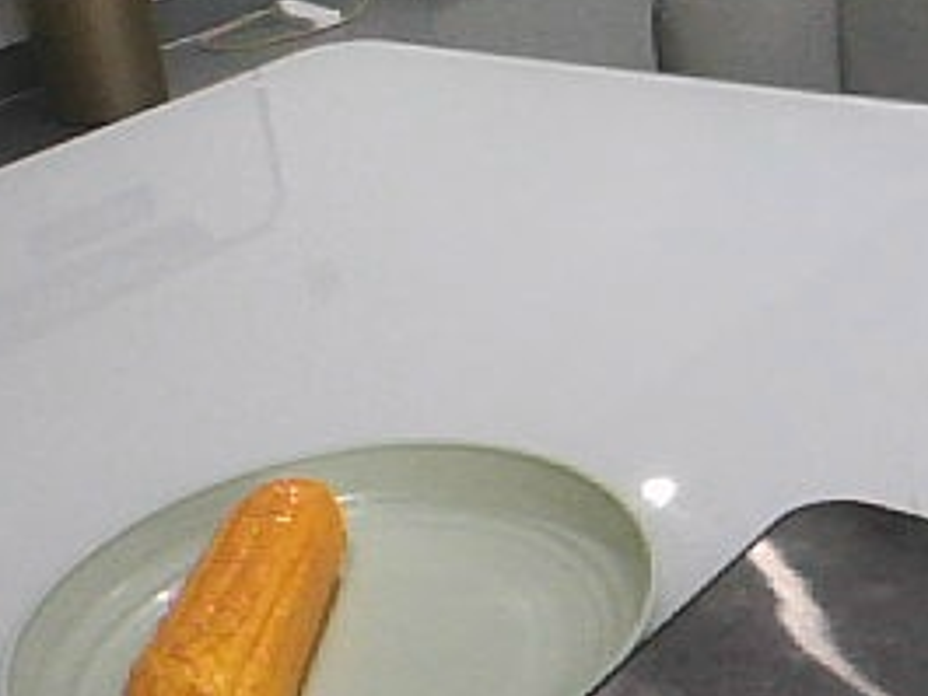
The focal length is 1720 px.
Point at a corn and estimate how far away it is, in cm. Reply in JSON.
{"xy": [215, 687], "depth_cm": 47.4}
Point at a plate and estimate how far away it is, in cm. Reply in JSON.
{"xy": [495, 589], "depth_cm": 56.4}
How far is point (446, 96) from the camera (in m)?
1.08
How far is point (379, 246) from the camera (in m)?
0.87
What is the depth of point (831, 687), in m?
0.45
